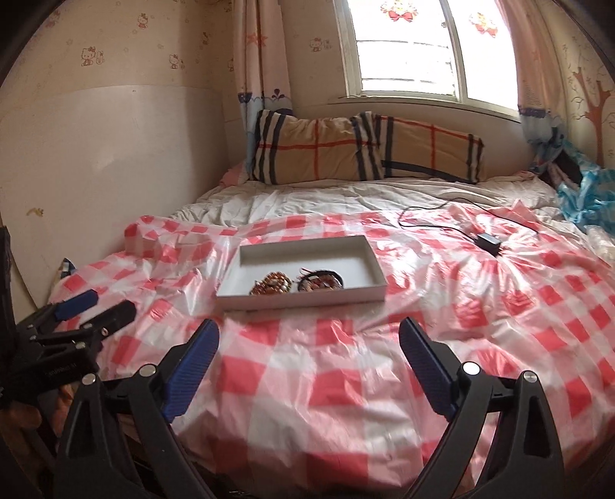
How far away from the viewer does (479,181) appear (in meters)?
0.931

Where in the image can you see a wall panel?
(96, 172)

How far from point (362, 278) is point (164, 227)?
26.45 inches

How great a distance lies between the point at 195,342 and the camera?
3.56 inches

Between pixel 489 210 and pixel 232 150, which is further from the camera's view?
pixel 232 150

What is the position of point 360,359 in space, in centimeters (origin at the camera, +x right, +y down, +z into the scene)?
(6.5, 12.8, 27.3)

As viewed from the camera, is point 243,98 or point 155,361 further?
point 243,98

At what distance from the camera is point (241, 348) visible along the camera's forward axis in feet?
0.935

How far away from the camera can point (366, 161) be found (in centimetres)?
99.8

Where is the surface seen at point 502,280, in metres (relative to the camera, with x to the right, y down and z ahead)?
(0.365, 0.044, 0.334)

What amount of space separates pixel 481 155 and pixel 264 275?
1.195 m

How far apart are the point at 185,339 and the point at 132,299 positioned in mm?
216

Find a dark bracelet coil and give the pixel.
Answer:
(321, 282)

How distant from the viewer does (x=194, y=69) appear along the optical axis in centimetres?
88.2

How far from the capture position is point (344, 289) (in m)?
0.370

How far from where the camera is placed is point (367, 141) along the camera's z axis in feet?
3.262

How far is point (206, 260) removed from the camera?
19.88 inches

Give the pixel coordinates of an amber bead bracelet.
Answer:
(270, 286)

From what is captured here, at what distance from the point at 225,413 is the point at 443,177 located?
3.825ft

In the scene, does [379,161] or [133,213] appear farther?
[379,161]

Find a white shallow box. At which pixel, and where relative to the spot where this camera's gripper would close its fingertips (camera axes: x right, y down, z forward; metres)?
(368, 261), offset (0.124, -0.028, 0.354)
